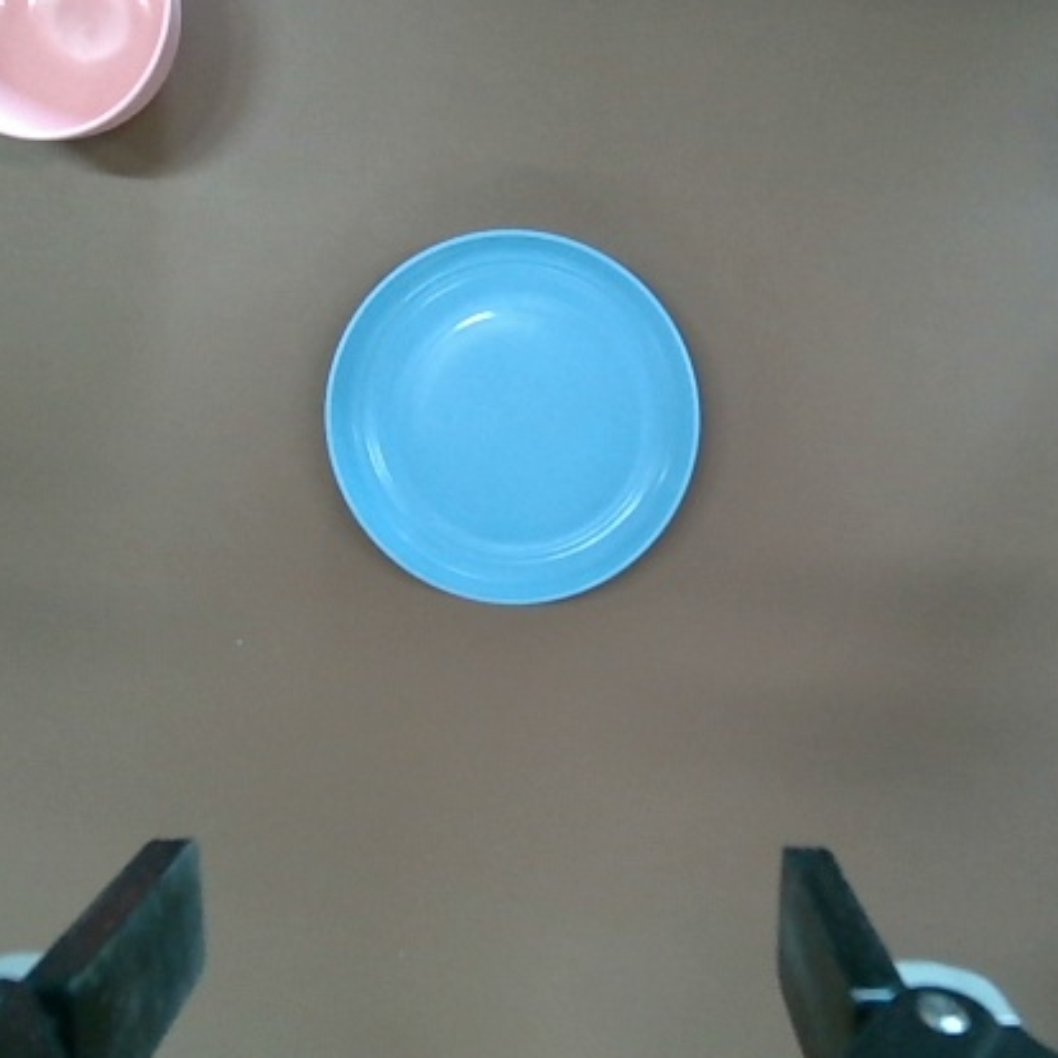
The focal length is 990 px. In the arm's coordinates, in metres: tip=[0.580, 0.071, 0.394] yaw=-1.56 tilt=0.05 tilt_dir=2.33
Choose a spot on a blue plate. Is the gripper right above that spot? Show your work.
Blue plate: at (511, 419)
Going straight down, the gripper lands at: (566, 511)
Gap right in the picture: about -0.030 m
Gap up in the picture: about 0.051 m
Picture right, in the arm's axes = (cos(yaw), sin(yaw)) = (cos(-1.56), sin(-1.56)) = (0.011, -1.000)
Picture up, in the arm's axes = (-sin(yaw), cos(yaw)) = (1.000, 0.011)
Move = gap right * picture right + gap up * picture up = -0.030 * (0.011, -1.000) + 0.051 * (1.000, 0.011) = (0.051, 0.031) m
New position = tip + move = (0.580, 0.071) + (0.051, 0.031) = (0.631, 0.102) m
Distance to move = sqrt(0.051^2 + 0.031^2) = 0.060 m
Lined up (within 0.02 m)? 0.060 >= 0.02, so no
